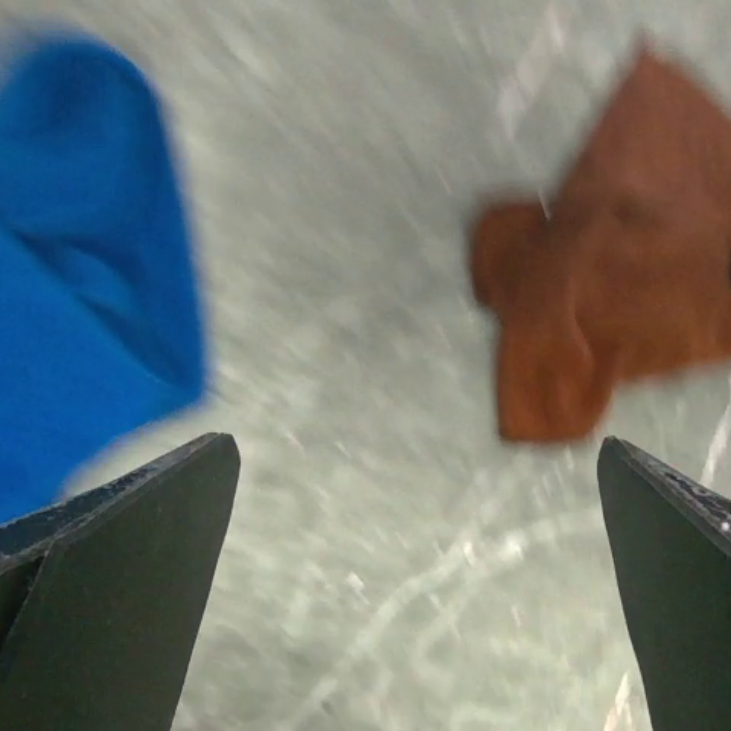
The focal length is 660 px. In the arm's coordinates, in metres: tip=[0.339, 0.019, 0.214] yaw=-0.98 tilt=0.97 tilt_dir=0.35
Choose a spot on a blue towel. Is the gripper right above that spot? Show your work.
Blue towel: at (2, 328)
Spot straight below the gripper: (300, 417)
Error right in the picture: about -0.126 m
Error up in the picture: about 0.037 m
Picture right, in the arm's axes = (cos(yaw), sin(yaw)) = (cos(-0.98), sin(-0.98)) = (0.557, -0.830)
Picture up, in the arm's axes = (-sin(yaw), cos(yaw)) = (0.830, 0.557)
Move = error right * picture right + error up * picture up = -0.126 * (0.557, -0.830) + 0.037 * (0.830, 0.557) = (-0.039, 0.125) m
New position = tip + move = (0.339, 0.019) + (-0.039, 0.125) = (0.300, 0.144) m
Length of the move = sqrt((-0.039)^2 + 0.125^2) = 0.131 m
Lined up (within 0.02 m)? 0.131 >= 0.02, so no
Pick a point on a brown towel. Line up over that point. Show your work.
Brown towel: at (599, 277)
Spot straight below the gripper: (300, 417)
Error right in the picture: about 0.157 m
Error up in the picture: about 0.079 m
Picture right, in the arm's axes = (cos(yaw), sin(yaw)) = (cos(-0.98), sin(-0.98)) = (0.557, -0.830)
Picture up, in the arm's axes = (-sin(yaw), cos(yaw)) = (0.830, 0.557)
Move = error right * picture right + error up * picture up = 0.157 * (0.557, -0.830) + 0.079 * (0.830, 0.557) = (0.153, -0.086) m
New position = tip + move = (0.339, 0.019) + (0.153, -0.086) = (0.492, -0.067) m
Length of the move = sqrt(0.153^2 + (-0.086)^2) = 0.176 m
Lined up to begin with (within 0.02 m)? 0.176 >= 0.02, so no
